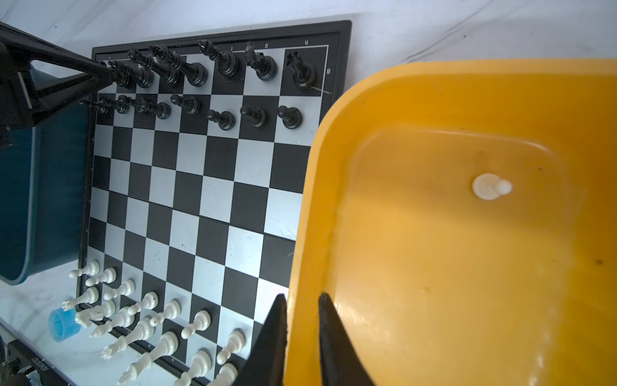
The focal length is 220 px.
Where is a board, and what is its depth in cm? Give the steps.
Position in the image: (193, 200)
Opposite edges: (202, 347), (222, 34)
Size in pixels = sqrt((222 - 202)**2 + (347 - 34)**2) = 314 px
True size ~ 27.4 cm
Depth = focal length * true size / size in pixels = 220 * 27.4 / 314 = 19.2 cm
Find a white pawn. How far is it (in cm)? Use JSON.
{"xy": [202, 319], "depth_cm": 19.9}
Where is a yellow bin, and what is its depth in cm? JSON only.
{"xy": [472, 288], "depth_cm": 14.4}
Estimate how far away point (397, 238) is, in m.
0.160
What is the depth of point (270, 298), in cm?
18.0
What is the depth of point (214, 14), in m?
0.225
